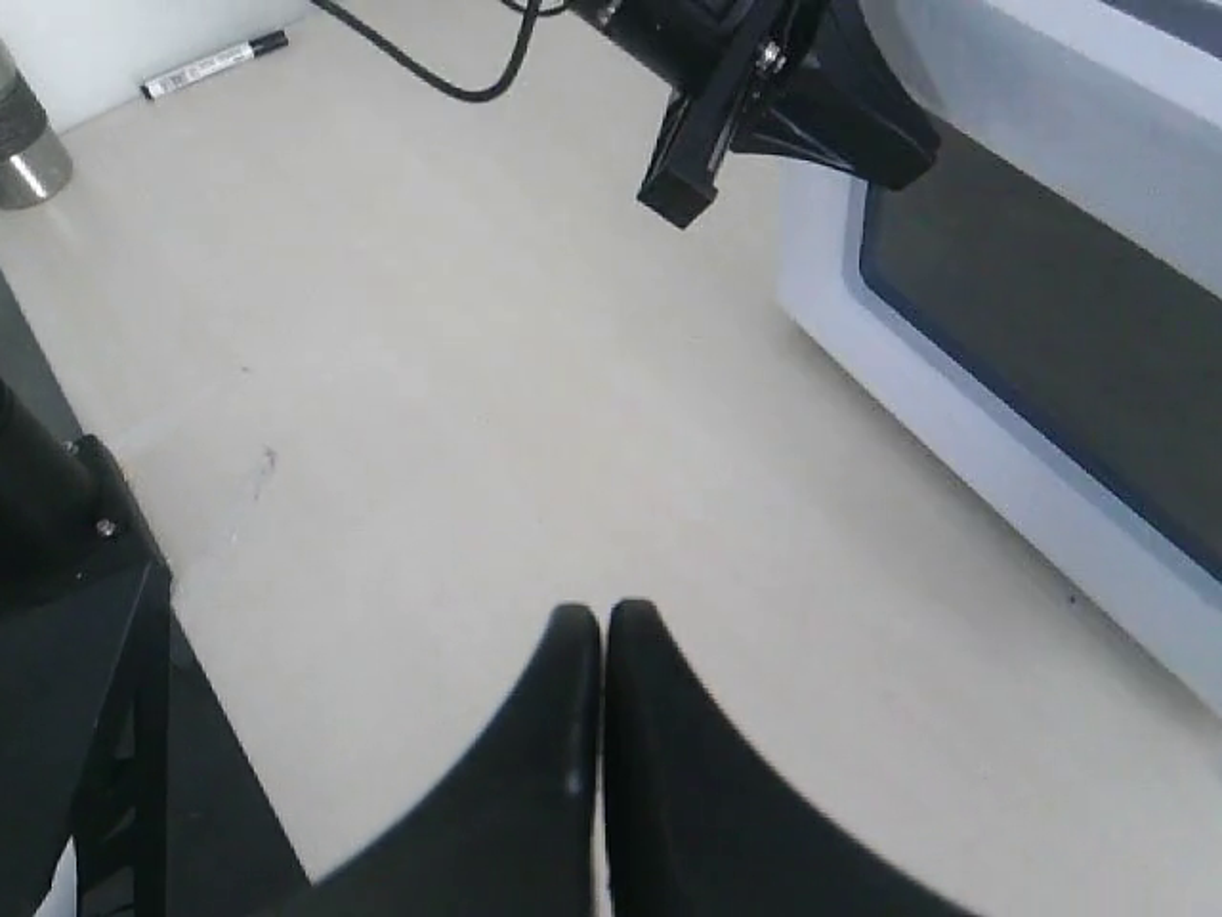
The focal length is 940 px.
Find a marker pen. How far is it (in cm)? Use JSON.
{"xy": [216, 63], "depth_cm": 87.7}
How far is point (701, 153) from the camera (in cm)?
30.0
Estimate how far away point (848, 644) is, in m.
0.46
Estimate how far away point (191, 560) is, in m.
0.55
